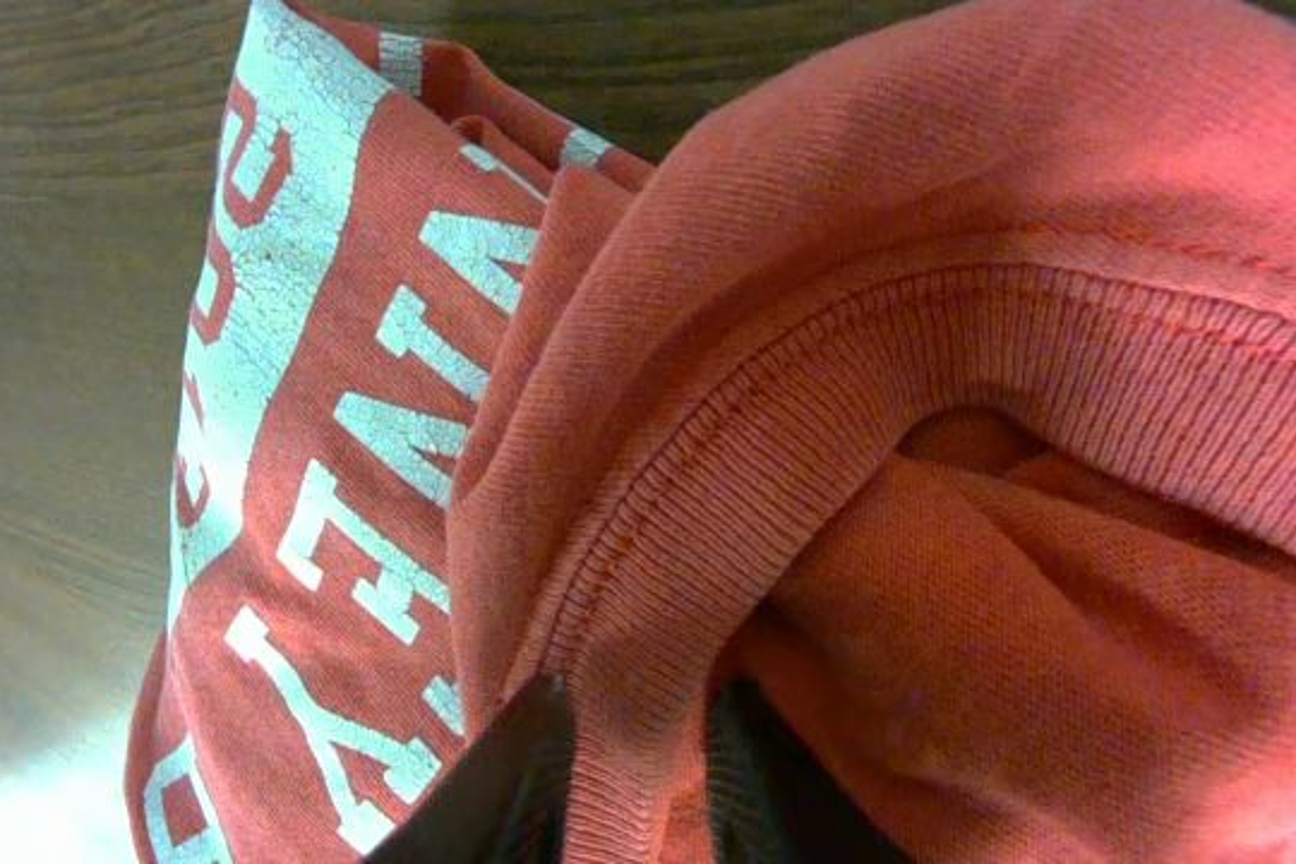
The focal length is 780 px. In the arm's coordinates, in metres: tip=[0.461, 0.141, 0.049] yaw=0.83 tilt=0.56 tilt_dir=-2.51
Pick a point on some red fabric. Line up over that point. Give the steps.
Red fabric: pixel (922, 440)
Going straight down, the gripper lands at: (634, 715)
Error right in the image: about 0.026 m
Error up in the image: about 0.034 m
Image right, in the arm's axes = (cos(yaw), sin(yaw)) = (cos(0.83), sin(0.83)) = (0.675, 0.738)
Image up, in the arm's axes = (-sin(yaw), cos(yaw)) = (-0.738, 0.675)
Move = error right * image right + error up * image up = 0.026 * (0.675, 0.738) + 0.034 * (-0.738, 0.675) = (-0.008, 0.042) m
New position = tip + move = (0.461, 0.141) + (-0.008, 0.042) = (0.453, 0.183) m
Length of the move = sqrt((-0.008)^2 + 0.042^2) = 0.043 m
Lined up to begin with (within 0.02 m)? 0.043 >= 0.02, so no
